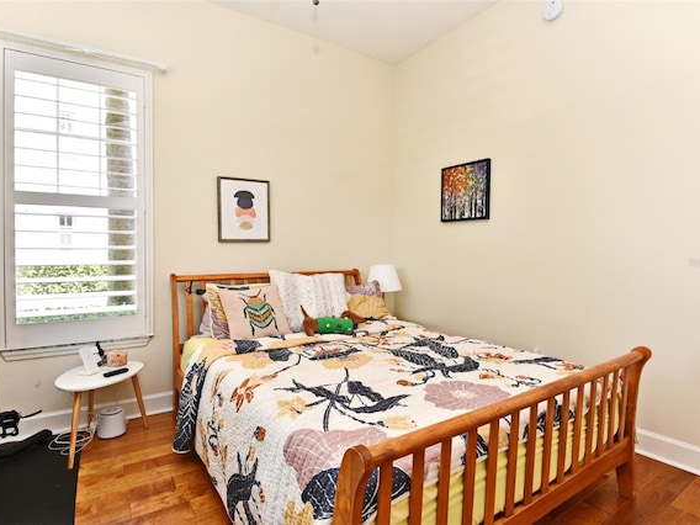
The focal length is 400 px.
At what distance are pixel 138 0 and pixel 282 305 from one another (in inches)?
90.5

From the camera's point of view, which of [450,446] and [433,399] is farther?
[433,399]

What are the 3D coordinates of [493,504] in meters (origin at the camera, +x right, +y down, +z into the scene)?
(0.46, 0.78, 1.30)

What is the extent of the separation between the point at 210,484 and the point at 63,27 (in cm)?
286

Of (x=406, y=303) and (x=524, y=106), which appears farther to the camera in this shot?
(x=406, y=303)

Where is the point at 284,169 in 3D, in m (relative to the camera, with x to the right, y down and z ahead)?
(-0.55, -0.78, 3.34)

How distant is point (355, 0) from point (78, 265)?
268 cm

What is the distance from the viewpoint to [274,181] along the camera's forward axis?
329 cm

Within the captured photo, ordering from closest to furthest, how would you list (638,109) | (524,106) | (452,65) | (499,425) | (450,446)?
(450,446)
(499,425)
(638,109)
(524,106)
(452,65)

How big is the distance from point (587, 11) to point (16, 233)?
12.2ft

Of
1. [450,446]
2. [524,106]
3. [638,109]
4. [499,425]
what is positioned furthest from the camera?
[524,106]

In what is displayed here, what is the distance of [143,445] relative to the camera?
2.36 meters

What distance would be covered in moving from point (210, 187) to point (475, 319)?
90.9 inches

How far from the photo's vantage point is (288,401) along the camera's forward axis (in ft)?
5.06

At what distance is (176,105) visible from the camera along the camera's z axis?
9.35 feet

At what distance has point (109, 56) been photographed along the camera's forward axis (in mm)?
2564

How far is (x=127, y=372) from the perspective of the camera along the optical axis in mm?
2360

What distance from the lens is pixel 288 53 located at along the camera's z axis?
333 centimetres

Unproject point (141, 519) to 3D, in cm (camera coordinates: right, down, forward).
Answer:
(-90, 111, 170)

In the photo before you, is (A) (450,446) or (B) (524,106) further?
(B) (524,106)

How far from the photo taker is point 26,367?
94.9 inches

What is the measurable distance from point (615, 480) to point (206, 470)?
211 centimetres

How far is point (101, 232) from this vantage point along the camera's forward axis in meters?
2.57
